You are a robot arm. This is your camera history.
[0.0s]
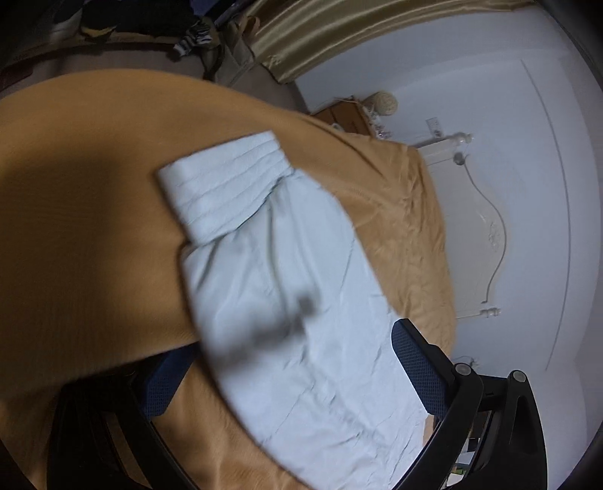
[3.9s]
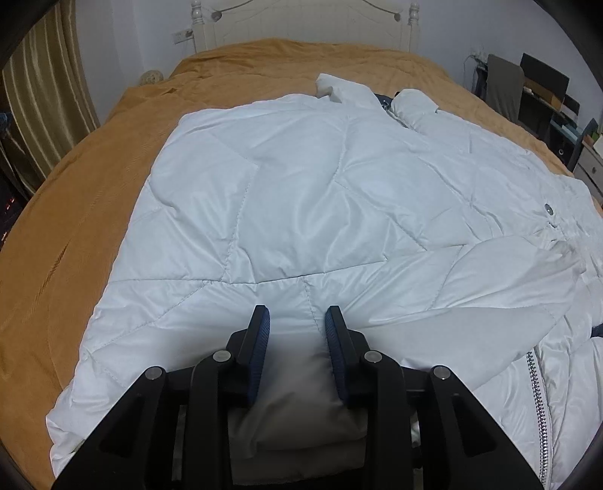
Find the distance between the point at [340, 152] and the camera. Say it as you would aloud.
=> Seven inches
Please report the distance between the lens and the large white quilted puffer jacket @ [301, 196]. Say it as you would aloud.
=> Six inches
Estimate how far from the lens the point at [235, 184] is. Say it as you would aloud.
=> Six inches
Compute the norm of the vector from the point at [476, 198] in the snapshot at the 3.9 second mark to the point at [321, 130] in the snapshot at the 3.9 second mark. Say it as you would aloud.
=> Six inches
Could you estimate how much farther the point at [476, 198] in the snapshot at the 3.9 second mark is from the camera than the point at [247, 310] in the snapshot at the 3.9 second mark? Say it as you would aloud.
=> Two inches
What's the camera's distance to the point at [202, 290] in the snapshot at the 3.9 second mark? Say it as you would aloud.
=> Five inches
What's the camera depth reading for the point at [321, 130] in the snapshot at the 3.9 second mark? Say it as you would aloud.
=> Eight inches
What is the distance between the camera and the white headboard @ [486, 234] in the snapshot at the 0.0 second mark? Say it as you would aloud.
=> Fifty-one inches
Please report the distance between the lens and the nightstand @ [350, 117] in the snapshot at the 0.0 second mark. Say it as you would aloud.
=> Fifty-four inches
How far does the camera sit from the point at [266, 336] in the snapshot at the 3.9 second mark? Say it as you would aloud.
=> Four inches
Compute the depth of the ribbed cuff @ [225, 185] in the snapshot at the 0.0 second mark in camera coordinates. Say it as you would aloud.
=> Five inches
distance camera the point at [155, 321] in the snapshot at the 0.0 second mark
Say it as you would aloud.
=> Three inches
